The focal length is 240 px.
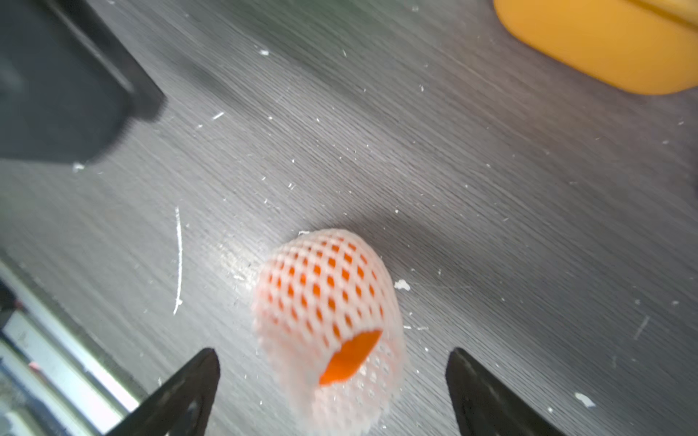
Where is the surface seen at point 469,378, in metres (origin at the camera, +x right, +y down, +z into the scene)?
(0.044, 0.048, 0.079)

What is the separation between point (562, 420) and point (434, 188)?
16.6 centimetres

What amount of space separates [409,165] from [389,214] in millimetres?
36

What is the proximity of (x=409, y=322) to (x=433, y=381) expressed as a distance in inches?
1.64

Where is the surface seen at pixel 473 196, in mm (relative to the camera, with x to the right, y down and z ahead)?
(96, -16, 170)

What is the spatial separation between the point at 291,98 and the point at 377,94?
0.214 feet

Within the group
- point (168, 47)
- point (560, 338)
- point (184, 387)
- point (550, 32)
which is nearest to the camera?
point (184, 387)

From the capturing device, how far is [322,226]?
0.183m

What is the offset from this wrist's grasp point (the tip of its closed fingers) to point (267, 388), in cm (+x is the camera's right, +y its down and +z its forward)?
(-5.3, 7.0, 9.2)

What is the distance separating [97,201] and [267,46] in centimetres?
18.7

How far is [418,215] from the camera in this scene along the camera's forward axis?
174 mm

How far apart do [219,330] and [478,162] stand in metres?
0.226

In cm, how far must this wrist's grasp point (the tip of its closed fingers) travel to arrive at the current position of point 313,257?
4.7

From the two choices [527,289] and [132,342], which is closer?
[527,289]

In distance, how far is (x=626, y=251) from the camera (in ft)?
0.519

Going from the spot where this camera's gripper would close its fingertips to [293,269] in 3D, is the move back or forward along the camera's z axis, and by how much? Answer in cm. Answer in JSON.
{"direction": "forward", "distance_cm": 3.0}

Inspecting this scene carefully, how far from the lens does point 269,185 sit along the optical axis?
18.8 centimetres

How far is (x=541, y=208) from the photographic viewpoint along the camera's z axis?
16.4cm

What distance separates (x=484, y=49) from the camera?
0.169 meters

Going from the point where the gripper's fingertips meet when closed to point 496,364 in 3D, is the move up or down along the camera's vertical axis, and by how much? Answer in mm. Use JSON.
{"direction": "down", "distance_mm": 42}

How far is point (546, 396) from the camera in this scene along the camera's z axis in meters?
0.163

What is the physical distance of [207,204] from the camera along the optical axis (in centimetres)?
19.4

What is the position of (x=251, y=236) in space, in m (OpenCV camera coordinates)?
(-0.066, 0.012, 0.190)

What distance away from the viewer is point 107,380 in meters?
0.204

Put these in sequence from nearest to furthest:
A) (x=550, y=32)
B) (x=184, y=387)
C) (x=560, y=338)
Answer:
(x=184, y=387) < (x=550, y=32) < (x=560, y=338)

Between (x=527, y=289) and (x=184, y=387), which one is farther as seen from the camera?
(x=527, y=289)

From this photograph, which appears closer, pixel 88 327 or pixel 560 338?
pixel 560 338
